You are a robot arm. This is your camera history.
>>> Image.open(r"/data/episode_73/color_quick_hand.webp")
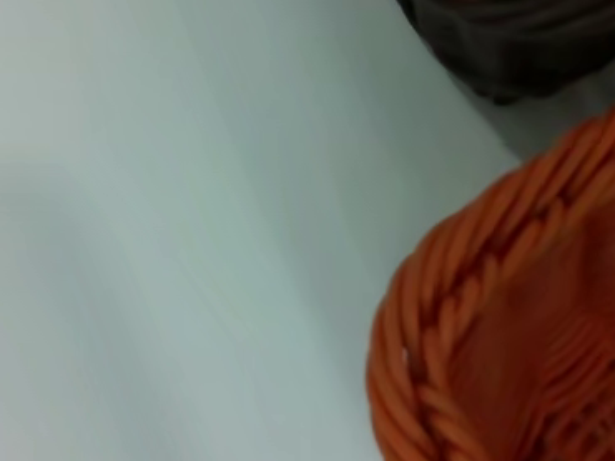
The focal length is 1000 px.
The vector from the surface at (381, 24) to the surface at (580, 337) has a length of 10.9 cm.
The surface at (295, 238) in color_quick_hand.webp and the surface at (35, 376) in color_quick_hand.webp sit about 7.4 cm from each other.
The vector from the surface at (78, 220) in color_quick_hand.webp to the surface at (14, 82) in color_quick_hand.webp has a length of 4.5 cm.
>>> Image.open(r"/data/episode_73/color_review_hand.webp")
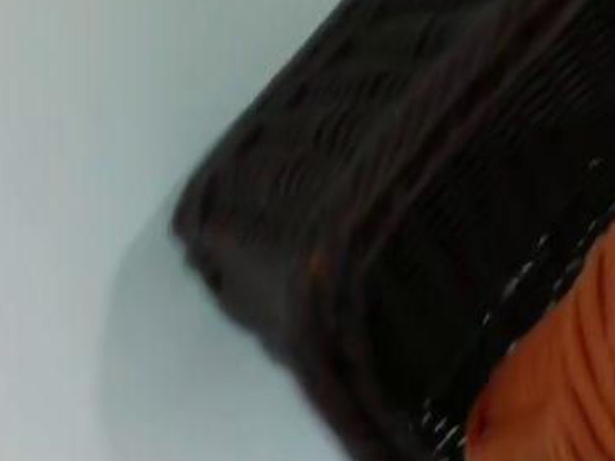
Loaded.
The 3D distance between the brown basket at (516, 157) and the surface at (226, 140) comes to 12.8 cm.
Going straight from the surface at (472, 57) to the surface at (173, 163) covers 10.5 cm.
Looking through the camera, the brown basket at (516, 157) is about 37.9 cm away.
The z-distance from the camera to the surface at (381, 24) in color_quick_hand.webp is 29.0 cm.
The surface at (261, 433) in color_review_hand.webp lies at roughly 34.5 cm from the camera.
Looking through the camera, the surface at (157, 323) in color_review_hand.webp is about 30.7 cm away.
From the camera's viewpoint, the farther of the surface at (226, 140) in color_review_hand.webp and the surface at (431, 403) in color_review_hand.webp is the surface at (431, 403) in color_review_hand.webp.
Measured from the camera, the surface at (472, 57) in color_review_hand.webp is 23.0 cm away.
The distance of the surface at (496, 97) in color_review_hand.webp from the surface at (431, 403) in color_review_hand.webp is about 17.9 cm.
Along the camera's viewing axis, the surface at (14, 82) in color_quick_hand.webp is 28.8 cm out.
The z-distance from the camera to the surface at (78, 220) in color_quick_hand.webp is 27.4 cm.
